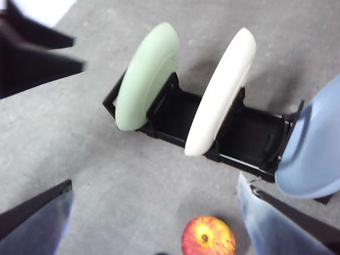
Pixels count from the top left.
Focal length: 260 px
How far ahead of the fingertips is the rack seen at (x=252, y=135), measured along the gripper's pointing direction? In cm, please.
31.7
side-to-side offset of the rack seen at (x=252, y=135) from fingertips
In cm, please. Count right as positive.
+16.6
